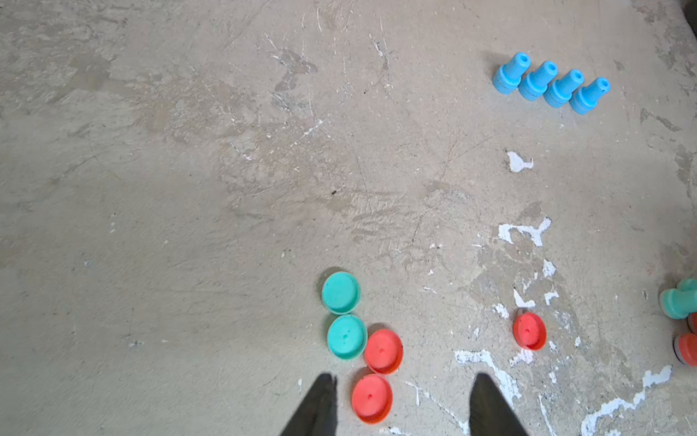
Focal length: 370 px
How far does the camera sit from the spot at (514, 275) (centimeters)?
Approx. 29.6 centimeters
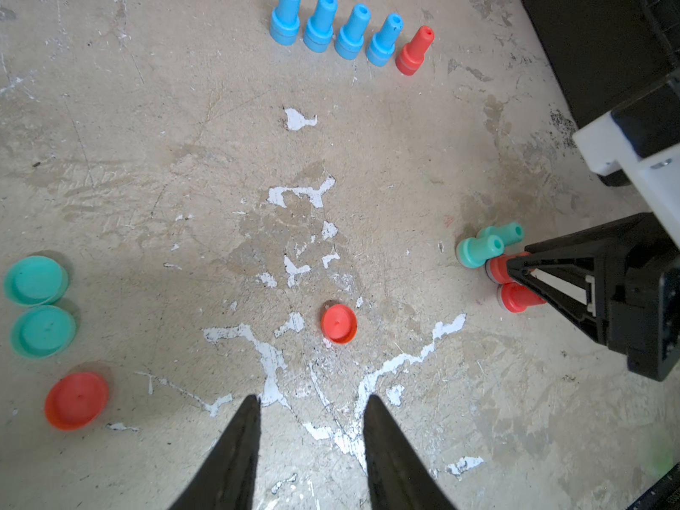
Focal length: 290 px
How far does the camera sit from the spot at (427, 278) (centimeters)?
Approx. 26.1 centimeters
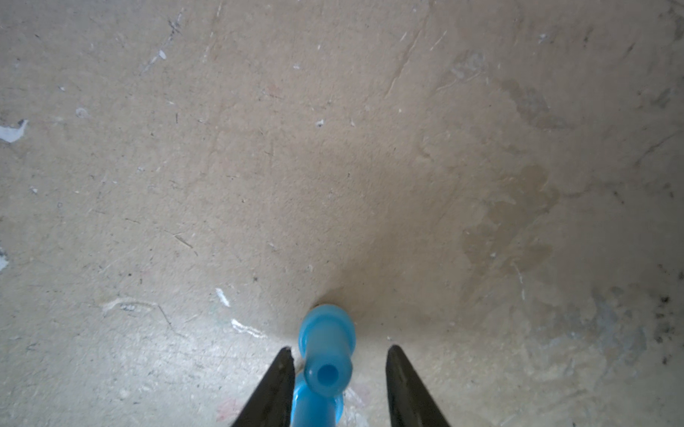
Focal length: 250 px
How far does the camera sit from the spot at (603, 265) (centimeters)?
Approx. 13.7 centimeters
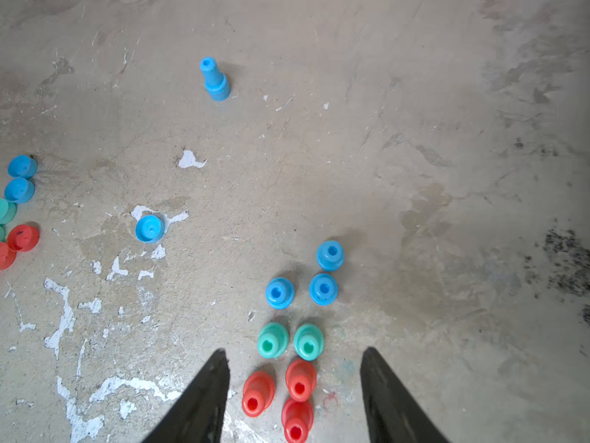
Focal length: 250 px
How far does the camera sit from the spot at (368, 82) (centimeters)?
Approx. 29.0 centimeters
